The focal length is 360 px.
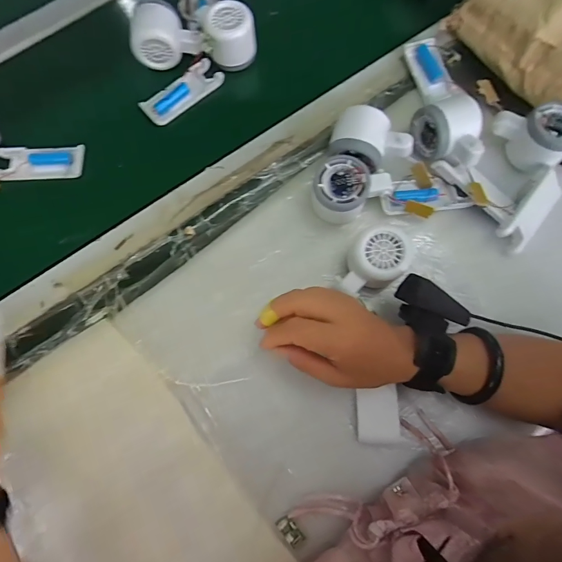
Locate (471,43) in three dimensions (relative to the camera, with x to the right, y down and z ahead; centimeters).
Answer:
(23.6, -29.5, 45.0)

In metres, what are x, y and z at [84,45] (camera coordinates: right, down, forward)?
(-0.272, -0.326, 0.502)

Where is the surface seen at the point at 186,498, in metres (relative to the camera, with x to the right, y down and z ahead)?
(-0.092, 0.211, 0.352)

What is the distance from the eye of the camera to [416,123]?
41.0cm

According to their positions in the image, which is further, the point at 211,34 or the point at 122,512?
the point at 211,34

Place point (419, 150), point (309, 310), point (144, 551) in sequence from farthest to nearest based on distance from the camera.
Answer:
point (419, 150) → point (144, 551) → point (309, 310)

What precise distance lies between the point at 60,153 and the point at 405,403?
0.49 metres

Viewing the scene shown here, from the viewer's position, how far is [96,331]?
0.38 meters

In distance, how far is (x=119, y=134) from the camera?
0.54 meters

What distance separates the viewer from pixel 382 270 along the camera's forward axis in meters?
0.35

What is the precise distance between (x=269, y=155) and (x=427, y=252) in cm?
21.3

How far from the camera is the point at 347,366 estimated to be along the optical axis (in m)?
0.30

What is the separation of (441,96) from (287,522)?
19.44 inches

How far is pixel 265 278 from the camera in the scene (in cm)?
40.9

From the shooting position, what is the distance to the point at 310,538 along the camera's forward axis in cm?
33.7

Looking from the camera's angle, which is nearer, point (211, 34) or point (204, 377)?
point (204, 377)

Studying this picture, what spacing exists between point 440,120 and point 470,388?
10.54 inches

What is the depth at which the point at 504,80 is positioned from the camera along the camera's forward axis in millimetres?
435

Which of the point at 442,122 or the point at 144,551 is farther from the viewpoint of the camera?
the point at 442,122

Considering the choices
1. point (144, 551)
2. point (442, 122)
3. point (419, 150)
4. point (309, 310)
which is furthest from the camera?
point (419, 150)

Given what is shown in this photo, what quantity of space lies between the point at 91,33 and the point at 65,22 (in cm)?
3.8

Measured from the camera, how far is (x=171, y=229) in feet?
1.37

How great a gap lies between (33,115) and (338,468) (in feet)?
1.96
